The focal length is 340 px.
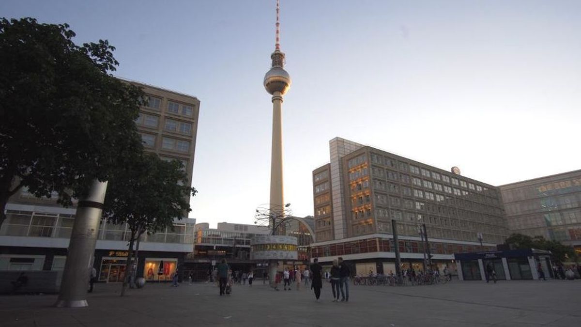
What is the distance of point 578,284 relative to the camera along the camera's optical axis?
71.3ft

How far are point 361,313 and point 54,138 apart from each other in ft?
33.4

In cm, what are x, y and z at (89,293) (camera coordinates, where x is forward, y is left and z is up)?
(1895, 1130, -733)

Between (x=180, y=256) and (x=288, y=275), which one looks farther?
(x=180, y=256)

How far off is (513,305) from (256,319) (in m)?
8.55

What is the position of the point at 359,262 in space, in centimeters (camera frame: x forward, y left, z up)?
(6781, -1400, -1990)

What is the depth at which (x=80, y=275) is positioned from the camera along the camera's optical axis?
10.6m

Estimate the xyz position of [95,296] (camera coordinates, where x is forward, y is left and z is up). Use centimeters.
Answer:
(1661, 964, -655)

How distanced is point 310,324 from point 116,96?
9659 millimetres

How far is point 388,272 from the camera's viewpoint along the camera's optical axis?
2495 inches

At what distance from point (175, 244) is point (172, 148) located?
41.7 feet

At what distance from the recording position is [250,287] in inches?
1158

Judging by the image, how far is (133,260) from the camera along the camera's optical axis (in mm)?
35094

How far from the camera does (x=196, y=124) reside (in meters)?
48.2

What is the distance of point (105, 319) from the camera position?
7.85 metres

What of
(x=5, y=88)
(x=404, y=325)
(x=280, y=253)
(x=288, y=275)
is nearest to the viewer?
(x=404, y=325)

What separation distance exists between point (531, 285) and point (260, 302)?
19959 millimetres

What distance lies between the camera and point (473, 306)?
1096 centimetres

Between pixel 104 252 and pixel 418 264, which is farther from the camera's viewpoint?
pixel 418 264

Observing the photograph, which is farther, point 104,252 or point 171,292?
point 104,252

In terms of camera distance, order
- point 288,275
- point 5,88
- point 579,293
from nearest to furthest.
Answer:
point 5,88
point 579,293
point 288,275

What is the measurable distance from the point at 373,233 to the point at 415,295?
48920mm

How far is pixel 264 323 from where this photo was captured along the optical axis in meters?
7.27
